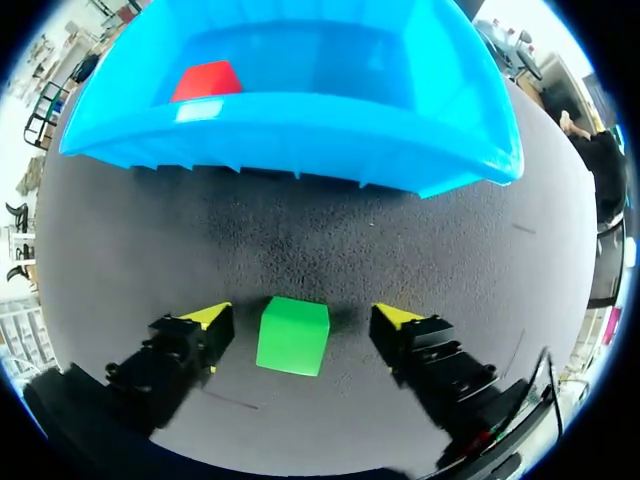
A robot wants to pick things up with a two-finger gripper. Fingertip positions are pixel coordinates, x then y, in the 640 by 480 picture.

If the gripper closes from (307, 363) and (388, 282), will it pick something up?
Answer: No

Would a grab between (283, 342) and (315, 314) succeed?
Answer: No

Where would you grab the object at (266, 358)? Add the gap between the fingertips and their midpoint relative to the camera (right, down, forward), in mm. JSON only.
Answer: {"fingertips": [[249, 317], [345, 335]], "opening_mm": 53, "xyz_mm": [-6, 51, 105]}

